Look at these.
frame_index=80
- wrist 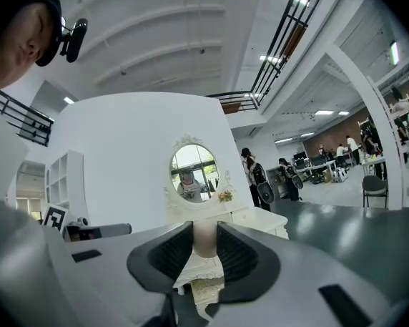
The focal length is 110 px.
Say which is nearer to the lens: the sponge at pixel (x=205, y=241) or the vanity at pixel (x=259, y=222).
the sponge
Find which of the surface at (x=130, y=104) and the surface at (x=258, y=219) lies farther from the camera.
the surface at (x=130, y=104)
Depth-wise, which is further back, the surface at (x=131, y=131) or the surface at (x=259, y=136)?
the surface at (x=259, y=136)
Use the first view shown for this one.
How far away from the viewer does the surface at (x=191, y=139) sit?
102.5 centimeters
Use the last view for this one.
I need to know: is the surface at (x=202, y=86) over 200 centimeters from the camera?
yes
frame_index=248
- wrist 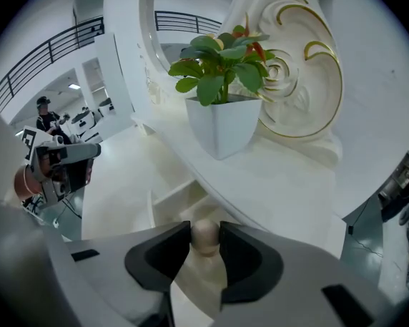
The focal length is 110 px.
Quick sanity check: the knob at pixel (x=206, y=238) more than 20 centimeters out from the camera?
no
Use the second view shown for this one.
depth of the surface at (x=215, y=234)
9.7 centimeters
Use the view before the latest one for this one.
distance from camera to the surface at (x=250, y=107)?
310.1 centimeters
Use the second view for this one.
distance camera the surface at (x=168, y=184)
23.8 centimeters
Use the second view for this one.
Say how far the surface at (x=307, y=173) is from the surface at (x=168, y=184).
25.4 centimeters
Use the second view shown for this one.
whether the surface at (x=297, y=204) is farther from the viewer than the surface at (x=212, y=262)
no
